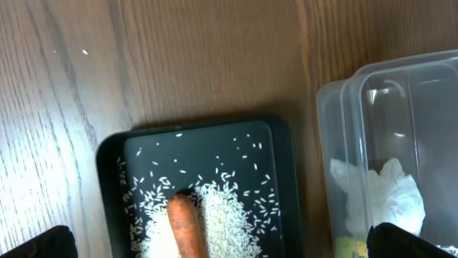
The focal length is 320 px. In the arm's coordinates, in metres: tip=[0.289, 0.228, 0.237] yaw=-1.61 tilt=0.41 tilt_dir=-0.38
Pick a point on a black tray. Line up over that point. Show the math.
Black tray: at (192, 145)
Where the gripper would land: (186, 144)
Offset right in the image ≈ 0.007 m
Offset up in the image ≈ -0.002 m
Image right, in the arm's axes = (cos(yaw), sin(yaw)) = (cos(-1.61), sin(-1.61)) = (-0.039, -0.999)
Image up, in the arm's axes = (-sin(yaw), cos(yaw)) = (0.999, -0.039)
Move = offset right × image right + offset up × image up = 0.007 × (-0.039, -0.999) + (-0.002) × (0.999, -0.039) = (-0.002, -0.007) m
Target = tip + move = (0.289, 0.228) + (-0.002, -0.007) = (0.287, 0.221) m
Distance to move = √((-0.002)² + (-0.007)²) = 0.007 m
Lined up before moving (within 0.02 m)? 0.007 < 0.02, so yes
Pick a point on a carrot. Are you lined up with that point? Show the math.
Carrot: at (182, 215)
Where the gripper would land: (186, 144)
Offset right in the image ≈ -0.005 m
Offset up in the image ≈ -0.069 m
Image right, in the arm's axes = (cos(yaw), sin(yaw)) = (cos(-1.61), sin(-1.61)) = (-0.039, -0.999)
Image up, in the arm's axes = (-sin(yaw), cos(yaw)) = (0.999, -0.039)
Move = offset right × image right + offset up × image up = -0.005 × (-0.039, -0.999) + (-0.069) × (0.999, -0.039) = (-0.069, 0.008) m
Target = tip + move = (0.289, 0.228) + (-0.069, 0.008) = (0.220, 0.236) m
Distance to move = √((-0.069)² + 0.008²) = 0.069 m
Lined up (within 0.02 m)? 0.069 ≥ 0.02, so no
